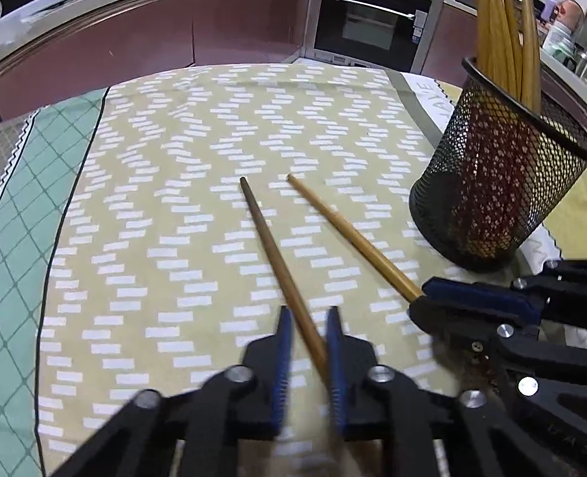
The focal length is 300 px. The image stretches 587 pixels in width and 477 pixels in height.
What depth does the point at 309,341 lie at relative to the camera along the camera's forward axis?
0.124 metres

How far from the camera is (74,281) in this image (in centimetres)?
12.7

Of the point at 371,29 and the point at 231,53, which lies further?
the point at 371,29

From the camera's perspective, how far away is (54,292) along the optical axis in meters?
0.121

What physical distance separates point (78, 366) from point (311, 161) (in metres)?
0.180

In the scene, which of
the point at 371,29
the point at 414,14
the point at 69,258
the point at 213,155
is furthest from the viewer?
the point at 371,29

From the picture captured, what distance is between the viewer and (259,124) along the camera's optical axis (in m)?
0.213

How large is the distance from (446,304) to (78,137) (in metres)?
0.275

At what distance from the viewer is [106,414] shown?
93mm

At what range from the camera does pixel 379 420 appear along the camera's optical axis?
0.065 meters

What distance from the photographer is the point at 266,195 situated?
17.3cm

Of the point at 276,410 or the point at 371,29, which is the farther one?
the point at 371,29

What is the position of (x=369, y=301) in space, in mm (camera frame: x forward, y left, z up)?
(139, -36, -30)

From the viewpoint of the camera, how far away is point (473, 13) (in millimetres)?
1314

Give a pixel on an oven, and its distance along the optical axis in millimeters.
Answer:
(373,22), 1696 millimeters

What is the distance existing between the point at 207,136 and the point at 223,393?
0.175 m

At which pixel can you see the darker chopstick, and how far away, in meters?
(272, 248), 0.150 meters

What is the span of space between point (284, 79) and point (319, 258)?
0.178 meters

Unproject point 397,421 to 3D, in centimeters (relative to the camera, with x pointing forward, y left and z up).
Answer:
(6.0, -2.4, -4.4)

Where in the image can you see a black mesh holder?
(495, 189)
